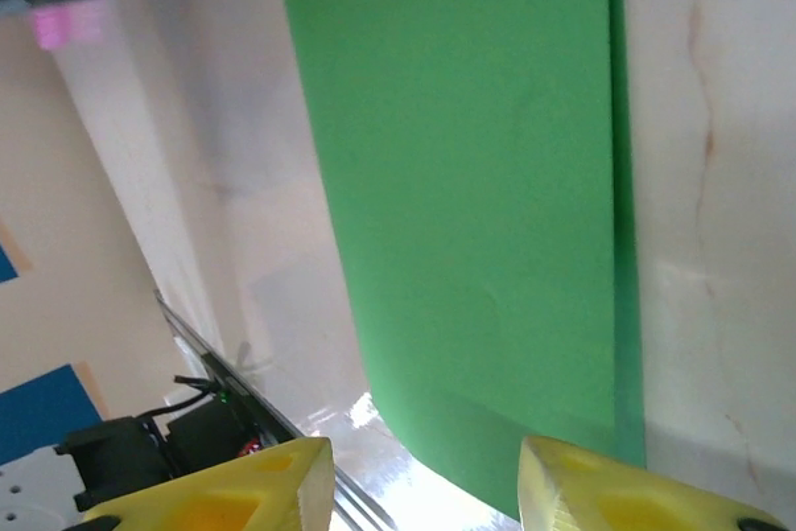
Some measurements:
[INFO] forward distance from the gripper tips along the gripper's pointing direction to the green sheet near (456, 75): 4 cm
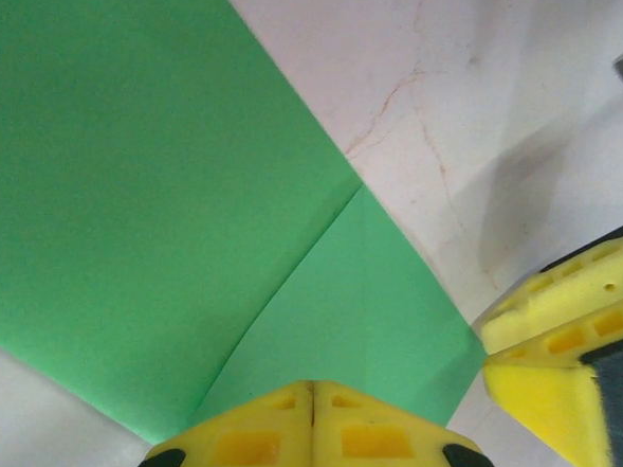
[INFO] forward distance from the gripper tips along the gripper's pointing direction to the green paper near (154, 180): 3 cm
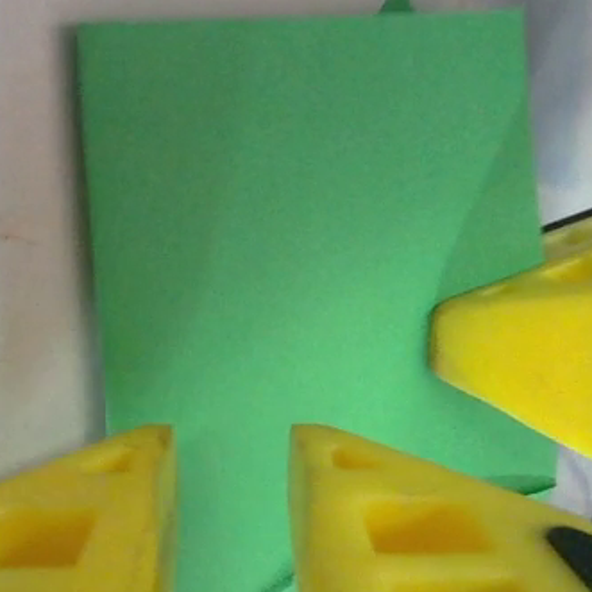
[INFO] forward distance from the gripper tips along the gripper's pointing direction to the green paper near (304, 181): 4 cm
